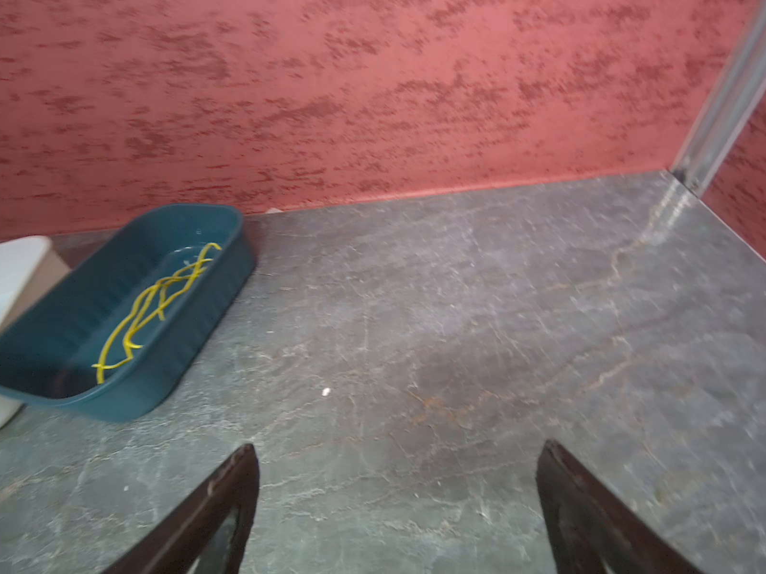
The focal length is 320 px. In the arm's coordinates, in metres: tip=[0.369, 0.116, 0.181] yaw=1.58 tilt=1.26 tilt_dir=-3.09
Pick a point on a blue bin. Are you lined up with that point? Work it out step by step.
Blue bin: pixel (34, 367)
Spot straight below the gripper: (432, 554)
Gap right in the picture ~ -0.372 m
Gap up in the picture ~ 0.140 m
Picture right, in the arm's axes = (cos(yaw), sin(yaw)) = (cos(1.58), sin(1.58)) = (-0.009, 1.000)
Picture up, in the arm's axes = (-sin(yaw), cos(yaw)) = (-1.000, -0.009)
Move = gap right * picture right + gap up * picture up = -0.372 * (-0.009, 1.000) + 0.140 * (-1.000, -0.009) = (-0.137, -0.373) m
Target = tip + move = (0.369, 0.116) + (-0.137, -0.373) = (0.232, -0.257) m
Distance to move = sqrt((-0.137)**2 + (-0.373)**2) = 0.397 m
Lined up (within 0.02 m)? 0.397 >= 0.02, so no
